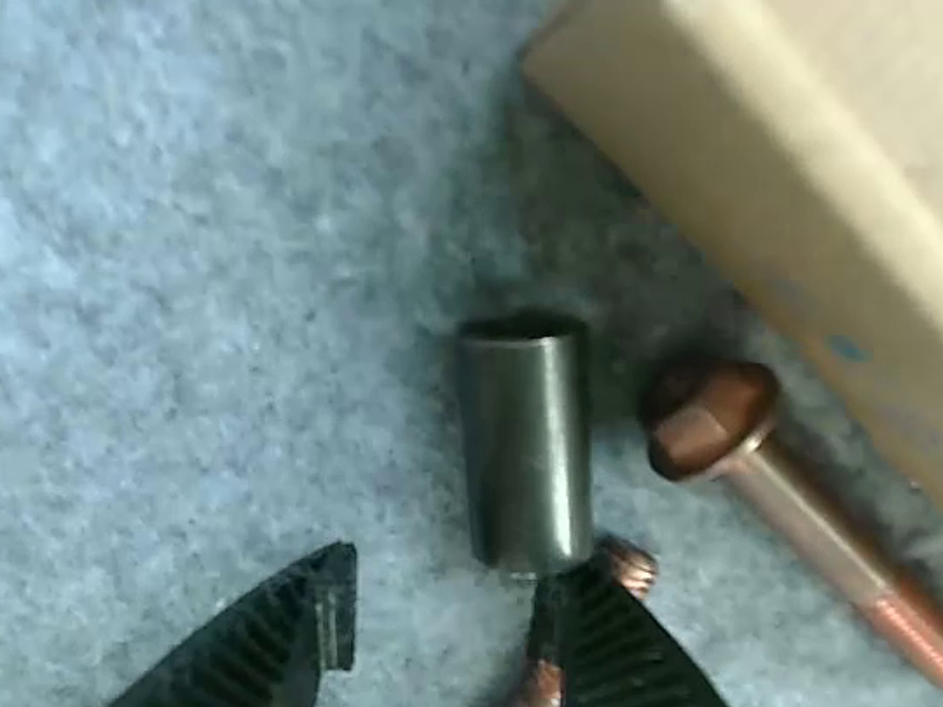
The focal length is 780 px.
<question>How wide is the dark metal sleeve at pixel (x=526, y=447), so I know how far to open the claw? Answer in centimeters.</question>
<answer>About 1.7 cm across.</answer>
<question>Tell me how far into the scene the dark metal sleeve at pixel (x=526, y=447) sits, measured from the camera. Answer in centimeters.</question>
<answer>It's about 10.6 cm away.</answer>
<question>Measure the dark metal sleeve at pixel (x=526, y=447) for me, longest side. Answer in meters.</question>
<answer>0.038 m or so.</answer>
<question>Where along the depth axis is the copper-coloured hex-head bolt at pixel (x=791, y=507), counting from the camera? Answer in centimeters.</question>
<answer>The camera is 11.5 cm from the copper-coloured hex-head bolt at pixel (x=791, y=507).</answer>
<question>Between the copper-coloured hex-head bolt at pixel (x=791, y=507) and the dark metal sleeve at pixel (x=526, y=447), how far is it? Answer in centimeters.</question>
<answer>4.1 cm</answer>
